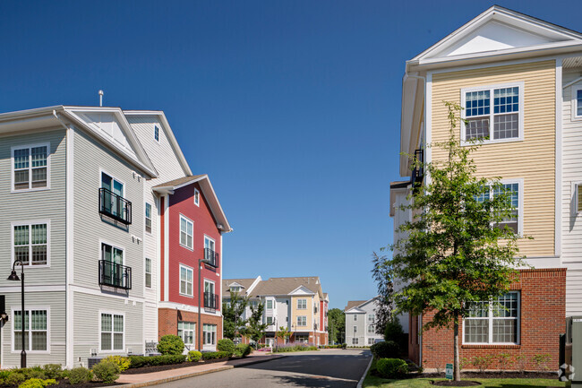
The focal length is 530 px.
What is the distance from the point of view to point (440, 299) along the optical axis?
539 inches

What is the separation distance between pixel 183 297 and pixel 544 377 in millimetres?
21233

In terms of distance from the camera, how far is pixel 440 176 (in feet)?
49.1

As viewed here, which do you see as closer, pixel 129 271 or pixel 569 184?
pixel 569 184

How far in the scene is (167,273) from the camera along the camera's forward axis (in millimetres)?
30219

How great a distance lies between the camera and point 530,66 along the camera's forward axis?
732 inches

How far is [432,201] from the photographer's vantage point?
15.3m

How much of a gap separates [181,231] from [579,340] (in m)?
24.3

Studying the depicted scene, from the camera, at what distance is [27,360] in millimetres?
19391

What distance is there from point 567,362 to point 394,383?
5.01m

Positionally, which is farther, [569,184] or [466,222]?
[569,184]

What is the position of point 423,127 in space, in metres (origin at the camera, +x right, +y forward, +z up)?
(5.61, 22.36, 2.82)

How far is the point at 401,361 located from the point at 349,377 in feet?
10.4

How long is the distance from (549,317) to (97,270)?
676 inches

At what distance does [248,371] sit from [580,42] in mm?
18440

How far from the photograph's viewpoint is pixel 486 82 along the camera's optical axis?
18969 mm

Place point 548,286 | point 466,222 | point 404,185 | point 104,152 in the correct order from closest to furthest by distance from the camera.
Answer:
1. point 466,222
2. point 548,286
3. point 104,152
4. point 404,185

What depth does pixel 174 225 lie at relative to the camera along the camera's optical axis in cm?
3138

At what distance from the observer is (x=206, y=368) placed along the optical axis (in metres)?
23.6

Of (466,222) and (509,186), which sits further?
(509,186)

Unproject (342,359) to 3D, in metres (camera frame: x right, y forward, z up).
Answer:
(3.47, 35.50, -11.18)

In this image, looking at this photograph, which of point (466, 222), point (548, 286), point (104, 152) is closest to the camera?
point (466, 222)

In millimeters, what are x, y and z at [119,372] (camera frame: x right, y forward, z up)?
(-5780, 17734, -6006)
